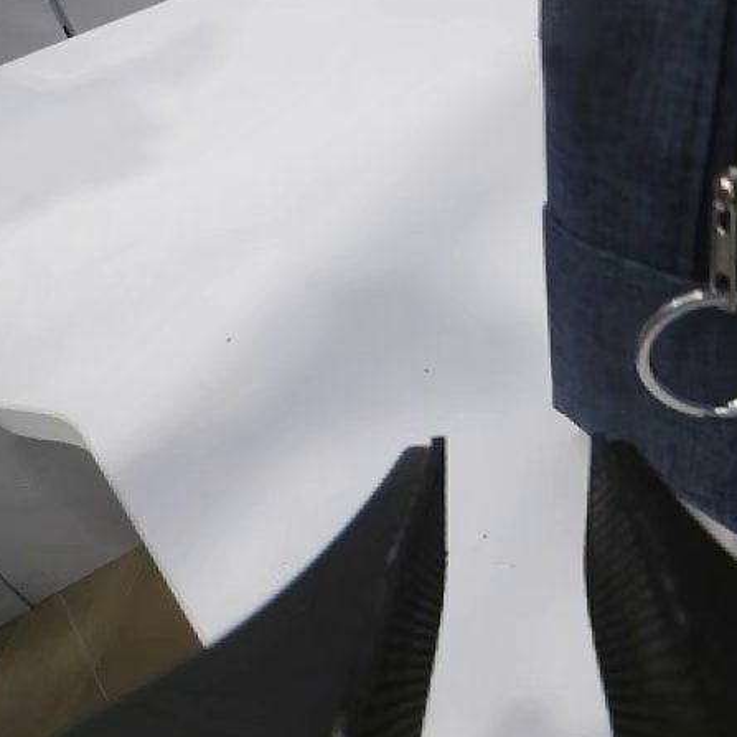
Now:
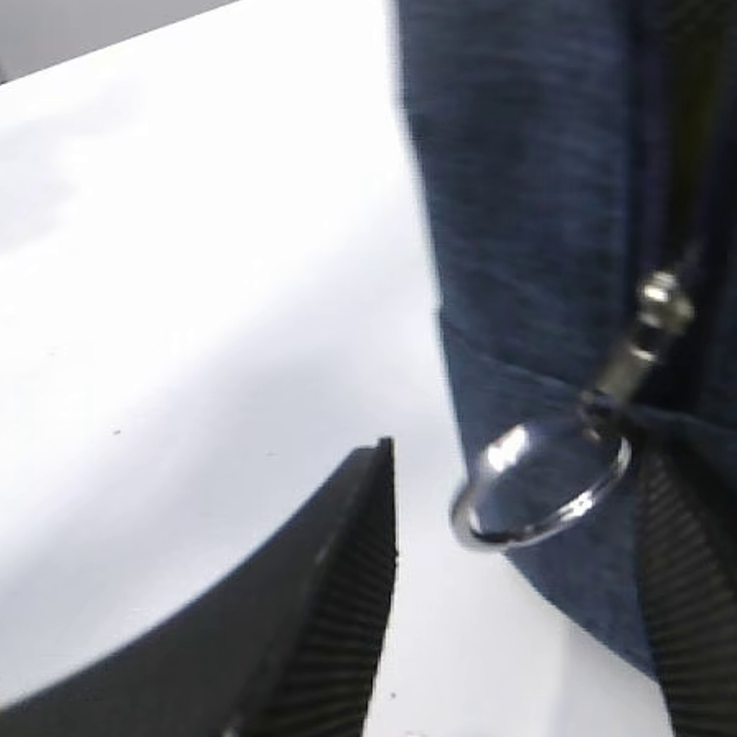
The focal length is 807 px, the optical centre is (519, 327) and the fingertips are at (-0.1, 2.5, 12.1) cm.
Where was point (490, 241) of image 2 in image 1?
[597, 146]
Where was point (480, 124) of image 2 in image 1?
[600, 53]
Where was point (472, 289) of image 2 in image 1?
[577, 186]
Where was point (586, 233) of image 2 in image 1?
[675, 139]
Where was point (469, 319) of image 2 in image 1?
[571, 211]
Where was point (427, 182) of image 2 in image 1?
[550, 98]
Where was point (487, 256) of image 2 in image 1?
[592, 159]
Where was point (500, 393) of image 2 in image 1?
[590, 274]
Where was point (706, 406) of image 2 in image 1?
out of view
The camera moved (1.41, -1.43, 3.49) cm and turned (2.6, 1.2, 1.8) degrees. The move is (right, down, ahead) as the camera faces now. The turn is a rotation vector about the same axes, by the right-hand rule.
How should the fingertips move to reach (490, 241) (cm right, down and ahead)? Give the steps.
Match in image 1: (597, 146)
Lens distortion: small
Without the rotation = (597, 146) rotated by (-2.6, -1.2, -1.8) degrees = (574, 182)
Shift in x = 574 - 490 = 84 px
Pixels from centre = 574 - 519 = 55 px
Depth = (focal length × move right - pixels from centre × move ahead) / shift = (807 × 1.41 - 55 × 3.49) / 84 = (1137.87 - 191.95) / 84 = 945.92 / 84 = 11.3 cm
Right of the camera = (x - centre x) × depth / focal length = (490 - 519) × 11.3 / 807 = -0.4 cm
Down from the camera = (y - centre y) × depth / focal length = (241 - 327) × 11.3 / 807 = -1.2 cm
From the fingertips = (right, down, depth) - fingertips = (-0.4, -1.2, 11.3) - (-0.1, 2.5, 12.1) = (-0.3, -3.7, -0.8) cm
Would closing now pinch that exact spot? no
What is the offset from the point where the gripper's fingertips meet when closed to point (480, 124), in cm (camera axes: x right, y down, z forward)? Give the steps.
Match in image 1: (600, 53)
Lens distortion: small
Without the rotation = (600, 53) rotated by (-2.6, -1.2, -1.8) degrees = (574, 92)
Shift in x = 574 - 480 = 94 px
Pixels from centre = 574 - 519 = 55 px
Depth = (focal length × move right - pixels from centre × move ahead) / shift = (807 × 1.41 - 55 × 3.49) / 94 = (1137.87 - 191.95) / 94 = 945.92 / 94 = 10.1 cm
Right of the camera = (x - centre x) × depth / focal length = (480 - 519) × 10.1 / 807 = -0.5 cm
Down from the camera = (y - centre y) × depth / focal length = (124 - 327) × 10.1 / 807 = -2.5 cm
From the fingertips = (right, down, depth) - fingertips = (-0.5, -2.5, 10.1) - (-0.1, 2.5, 12.1) = (-0.4, -5.0, -2.0) cm
Would closing now pinch that exact spot? no
